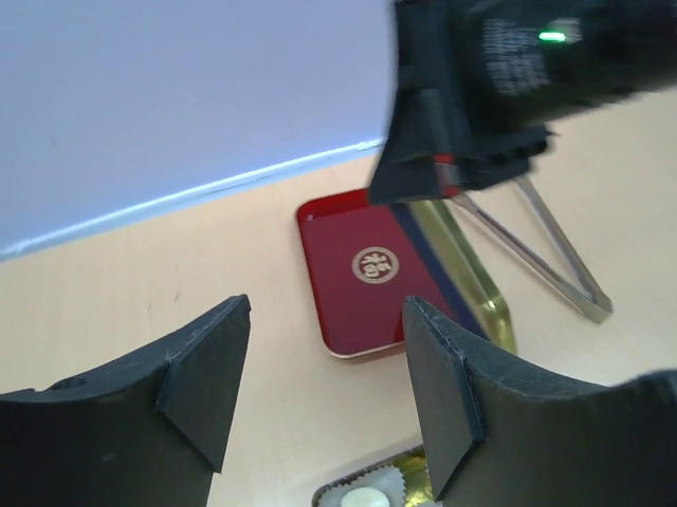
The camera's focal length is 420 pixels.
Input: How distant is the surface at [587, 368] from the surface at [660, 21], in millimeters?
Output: 374mm
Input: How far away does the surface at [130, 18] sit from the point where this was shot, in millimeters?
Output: 445mm
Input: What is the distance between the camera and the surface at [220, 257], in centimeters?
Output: 53.9cm
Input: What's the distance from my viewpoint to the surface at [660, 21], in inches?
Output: 4.9in
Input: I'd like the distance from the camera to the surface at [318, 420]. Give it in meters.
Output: 0.406m
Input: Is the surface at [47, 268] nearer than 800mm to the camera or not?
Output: yes
